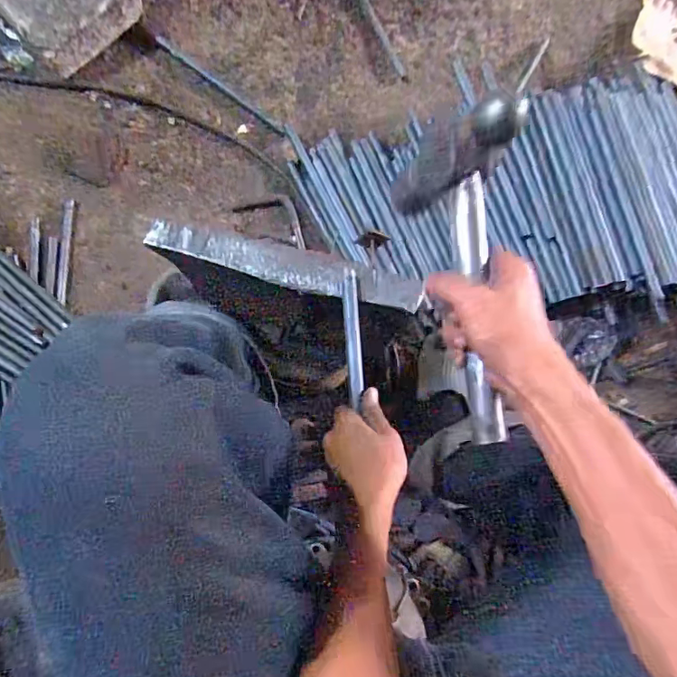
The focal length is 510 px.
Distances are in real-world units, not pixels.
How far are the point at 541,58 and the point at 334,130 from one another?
474 millimetres

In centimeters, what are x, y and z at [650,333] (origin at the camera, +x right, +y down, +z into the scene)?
(53.8, -0.1, 95.2)

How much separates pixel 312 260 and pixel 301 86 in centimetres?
62.1

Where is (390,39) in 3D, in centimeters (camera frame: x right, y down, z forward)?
(9.4, -58.7, 109.8)

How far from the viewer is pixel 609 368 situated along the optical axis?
99.2 centimetres

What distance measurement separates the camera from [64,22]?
891 mm

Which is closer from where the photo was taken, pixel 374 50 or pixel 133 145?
pixel 133 145

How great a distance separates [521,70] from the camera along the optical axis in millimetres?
1127

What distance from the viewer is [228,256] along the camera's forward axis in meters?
0.56

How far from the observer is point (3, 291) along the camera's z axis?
81.0 centimetres

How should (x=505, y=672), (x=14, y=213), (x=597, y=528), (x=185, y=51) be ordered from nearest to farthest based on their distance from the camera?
(x=597, y=528), (x=505, y=672), (x=14, y=213), (x=185, y=51)

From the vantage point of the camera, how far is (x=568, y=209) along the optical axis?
932 millimetres

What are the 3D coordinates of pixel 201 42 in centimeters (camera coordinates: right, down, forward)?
(-26.7, -55.5, 101.2)

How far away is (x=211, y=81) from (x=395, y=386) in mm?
666

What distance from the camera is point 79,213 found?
875 millimetres

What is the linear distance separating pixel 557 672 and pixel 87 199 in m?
1.06

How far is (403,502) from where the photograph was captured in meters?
0.90

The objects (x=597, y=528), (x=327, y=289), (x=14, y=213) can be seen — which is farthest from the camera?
(x=14, y=213)

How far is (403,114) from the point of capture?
40.55 inches

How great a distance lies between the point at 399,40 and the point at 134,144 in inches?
22.35

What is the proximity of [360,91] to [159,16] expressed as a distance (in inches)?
15.81

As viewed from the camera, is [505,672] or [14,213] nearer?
[505,672]

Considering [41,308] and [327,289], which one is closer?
[327,289]
